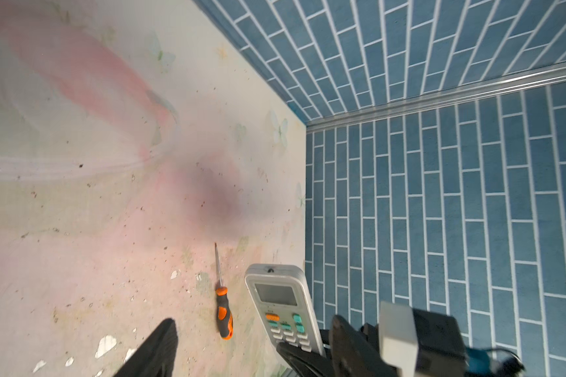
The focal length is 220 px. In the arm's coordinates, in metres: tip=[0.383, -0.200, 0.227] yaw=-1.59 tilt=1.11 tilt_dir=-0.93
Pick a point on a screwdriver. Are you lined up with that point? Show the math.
Screwdriver: at (225, 318)
Where the gripper would land if lowered straight down: (56, 274)
Gap right in the image ≈ 0.226 m
Gap up in the image ≈ -0.104 m
Image right, in the arm's axes = (cos(yaw), sin(yaw)) = (cos(-1.59), sin(-1.59)) = (-0.019, -1.000)
Image up, in the arm's axes = (-sin(yaw), cos(yaw)) = (1.000, -0.019)
Move = gap right · image right + gap up · image up = 0.226 · (-0.019, -1.000) + (-0.104) · (1.000, -0.019) = (-0.108, -0.224) m
New position = tip + move = (0.383, -0.200) + (-0.108, -0.224) = (0.275, -0.424) m
Length of the move = √((-0.108)² + (-0.224)²) = 0.249 m
Lined up (within 0.02 m)? 0.249 ≥ 0.02, so no
